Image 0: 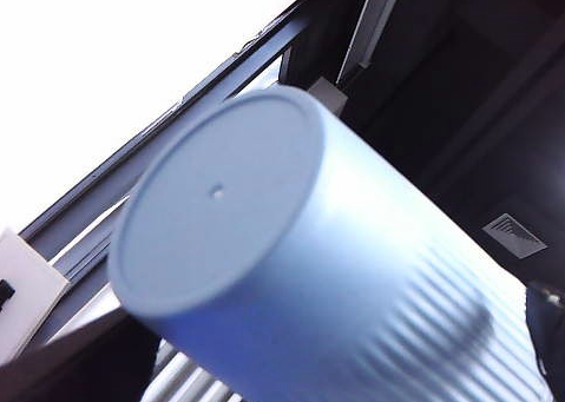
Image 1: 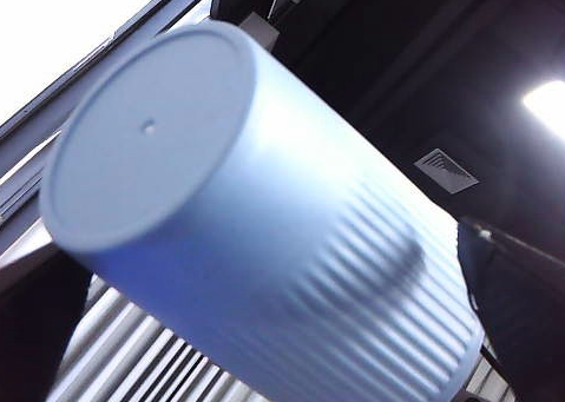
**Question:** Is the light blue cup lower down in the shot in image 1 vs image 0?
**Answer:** no

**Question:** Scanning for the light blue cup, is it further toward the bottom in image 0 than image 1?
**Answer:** yes

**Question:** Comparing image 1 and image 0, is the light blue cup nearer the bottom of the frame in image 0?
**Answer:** yes

